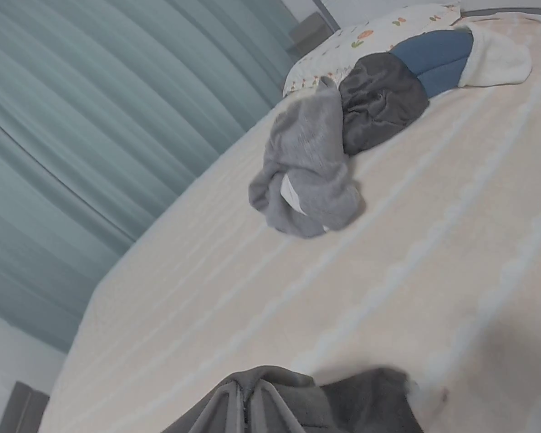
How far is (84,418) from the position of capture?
0.30 meters

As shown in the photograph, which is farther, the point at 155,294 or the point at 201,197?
the point at 201,197

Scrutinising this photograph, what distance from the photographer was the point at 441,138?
27.8cm

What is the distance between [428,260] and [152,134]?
53.77 inches

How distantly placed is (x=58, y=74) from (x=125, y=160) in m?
0.64

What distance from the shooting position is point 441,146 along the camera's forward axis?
0.27 m

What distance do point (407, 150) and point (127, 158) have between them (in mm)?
1336

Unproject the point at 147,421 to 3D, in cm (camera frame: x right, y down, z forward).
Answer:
(-16.6, 27.9, 22.1)

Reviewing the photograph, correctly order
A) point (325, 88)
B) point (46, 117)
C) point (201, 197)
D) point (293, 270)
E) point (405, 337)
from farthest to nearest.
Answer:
point (46, 117), point (201, 197), point (325, 88), point (293, 270), point (405, 337)

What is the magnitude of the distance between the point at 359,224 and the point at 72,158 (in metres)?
1.49

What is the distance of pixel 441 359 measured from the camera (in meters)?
0.12

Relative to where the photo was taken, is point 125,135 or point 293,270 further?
point 125,135

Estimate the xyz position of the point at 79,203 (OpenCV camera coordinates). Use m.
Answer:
(-1.140, -0.129, 1.160)

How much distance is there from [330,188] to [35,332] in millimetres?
2600

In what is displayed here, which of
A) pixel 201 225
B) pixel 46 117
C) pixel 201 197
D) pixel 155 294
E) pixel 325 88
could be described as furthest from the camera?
pixel 46 117

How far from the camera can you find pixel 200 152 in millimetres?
1319

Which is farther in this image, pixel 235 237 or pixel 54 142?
pixel 54 142

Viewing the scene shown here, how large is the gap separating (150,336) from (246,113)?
1.29m

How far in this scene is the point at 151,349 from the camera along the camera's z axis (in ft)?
1.12

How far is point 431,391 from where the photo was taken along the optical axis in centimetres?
11.4

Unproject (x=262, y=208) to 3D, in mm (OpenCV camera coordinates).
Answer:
(-13, -14, 422)

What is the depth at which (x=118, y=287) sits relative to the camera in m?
0.77

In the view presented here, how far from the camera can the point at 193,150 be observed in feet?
4.28
